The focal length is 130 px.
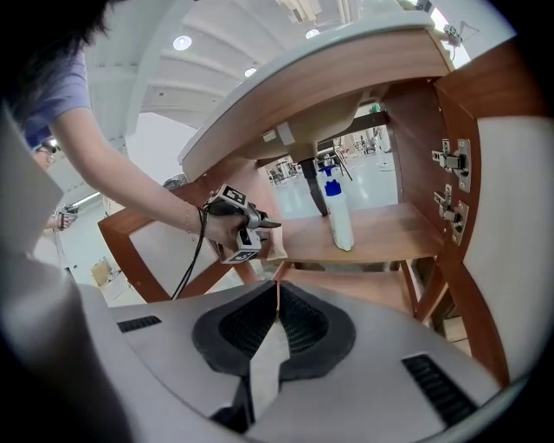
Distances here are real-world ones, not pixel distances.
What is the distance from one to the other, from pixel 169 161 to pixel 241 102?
420.5 cm

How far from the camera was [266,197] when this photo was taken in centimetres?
62.6

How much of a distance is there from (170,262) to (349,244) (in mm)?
417

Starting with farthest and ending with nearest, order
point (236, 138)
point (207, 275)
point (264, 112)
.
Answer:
point (207, 275) > point (236, 138) > point (264, 112)

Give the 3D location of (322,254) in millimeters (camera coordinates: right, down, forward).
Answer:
(96, 83, 272)

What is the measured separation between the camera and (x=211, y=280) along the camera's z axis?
0.335 metres

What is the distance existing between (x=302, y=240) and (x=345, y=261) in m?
0.141

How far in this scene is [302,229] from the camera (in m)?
0.411

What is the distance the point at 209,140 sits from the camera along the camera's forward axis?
0.765 feet

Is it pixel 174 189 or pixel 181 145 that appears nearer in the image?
pixel 174 189

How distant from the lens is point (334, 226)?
9.81 inches

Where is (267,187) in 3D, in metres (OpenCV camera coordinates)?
(-0.056, -0.148, 0.641)

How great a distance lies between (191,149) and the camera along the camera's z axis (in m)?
0.272

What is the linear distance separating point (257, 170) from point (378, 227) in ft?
1.740

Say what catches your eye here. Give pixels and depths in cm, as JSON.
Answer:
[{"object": "wooden shelf", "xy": [389, 234], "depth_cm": 23.0}, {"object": "blue cap", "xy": [333, 187], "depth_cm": 23.1}, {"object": "dark drain pipe", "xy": [312, 184], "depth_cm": 36.5}]

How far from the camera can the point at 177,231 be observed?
28.9 cm

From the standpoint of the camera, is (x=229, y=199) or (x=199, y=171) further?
(x=199, y=171)

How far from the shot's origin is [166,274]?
25.1 centimetres
